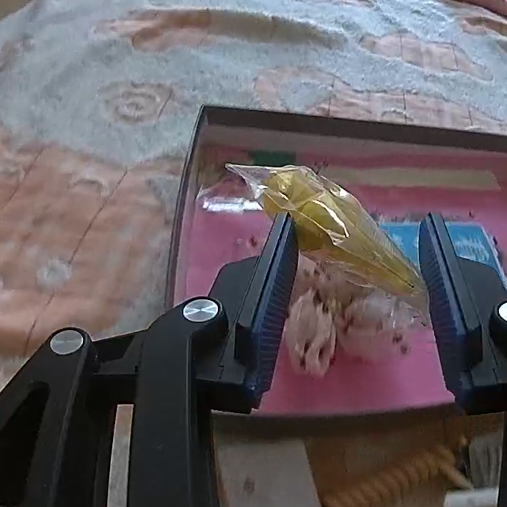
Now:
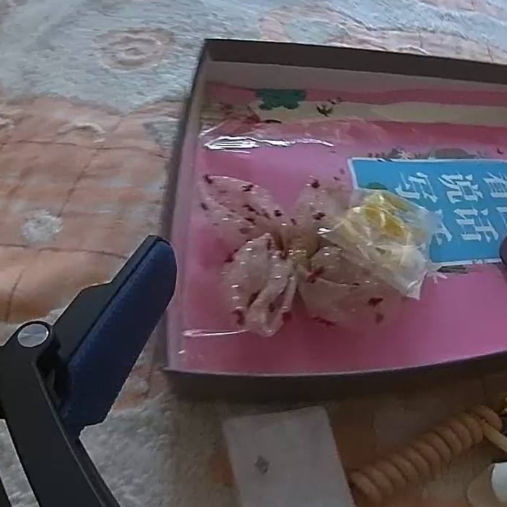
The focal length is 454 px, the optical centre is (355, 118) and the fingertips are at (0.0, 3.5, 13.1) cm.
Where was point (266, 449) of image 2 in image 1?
[253, 473]
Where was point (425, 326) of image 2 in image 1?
[390, 375]
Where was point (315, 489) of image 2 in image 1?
out of view
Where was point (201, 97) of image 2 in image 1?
[199, 160]
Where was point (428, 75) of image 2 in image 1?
[409, 142]
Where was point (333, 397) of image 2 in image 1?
[310, 432]
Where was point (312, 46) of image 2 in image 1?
[303, 115]
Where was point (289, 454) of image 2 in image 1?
[271, 478]
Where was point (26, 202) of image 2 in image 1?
[39, 248]
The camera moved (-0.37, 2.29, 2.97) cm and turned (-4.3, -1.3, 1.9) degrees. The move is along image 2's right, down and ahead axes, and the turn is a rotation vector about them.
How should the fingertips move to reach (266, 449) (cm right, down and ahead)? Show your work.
Match in image 1: (253, 473)
Lens distortion: too large to triangulate
Estimated depth ≈ 12.9 cm
Right of the camera ≈ -3.2 cm
Down from the camera ≈ 11.9 cm
Offset = (right, down, depth) - fingertips = (-3.2, 11.9, 12.9) - (0.0, 3.5, 13.1) = (-3.2, 8.4, -0.2) cm
Is that point where the fingertips would close? no
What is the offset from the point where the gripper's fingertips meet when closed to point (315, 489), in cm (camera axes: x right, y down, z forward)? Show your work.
Match in image 1: out of view, so can't triangulate
Estimated depth ≈ 12.1 cm
Right of the camera ≈ -1.4 cm
Down from the camera ≈ 13.3 cm
Offset = (right, down, depth) - fingertips = (-1.4, 13.3, 12.1) - (0.0, 3.5, 13.1) = (-1.4, 9.8, -1.0) cm
Is that point where the fingertips would close? no
